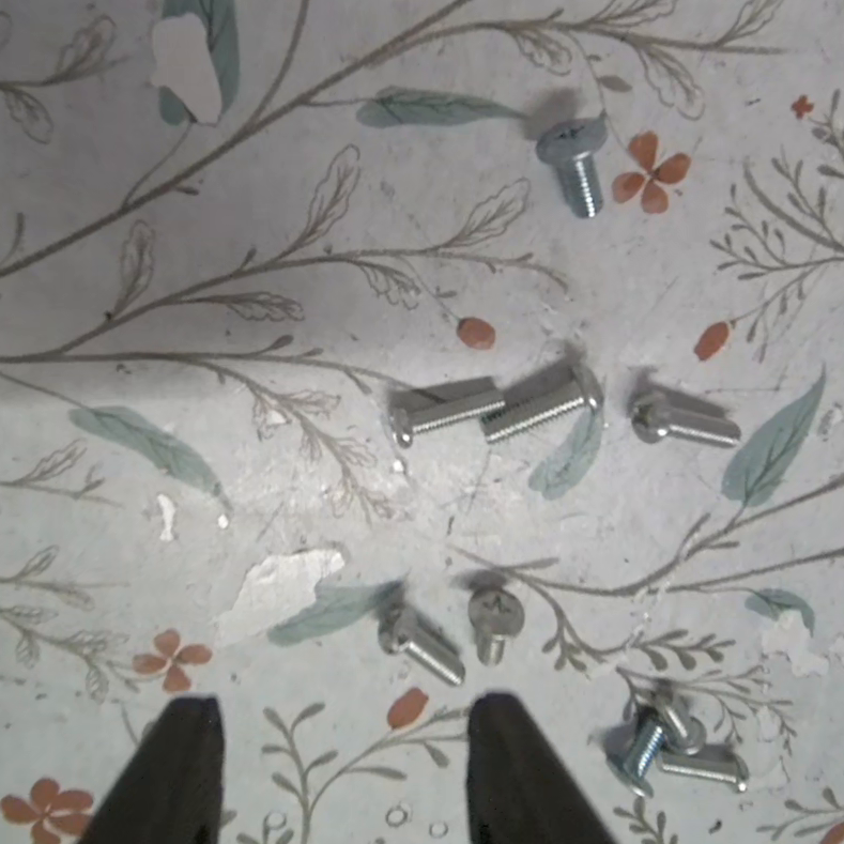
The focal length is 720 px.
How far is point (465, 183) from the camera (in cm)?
13.0
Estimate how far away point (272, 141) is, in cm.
12.4
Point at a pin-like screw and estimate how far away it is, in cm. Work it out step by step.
Pixel: (581, 392)
Edge pixels: (482, 419), (598, 383)
Span in pixels = sqrt((598 - 482)^2 + (419 - 383)^2) = 121 px
Real span ≈ 2.4 cm
Distance from the camera = focal length * real span / span in pixels = 720 * 2.4 / 121 = 14.3 cm
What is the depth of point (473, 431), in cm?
14.4
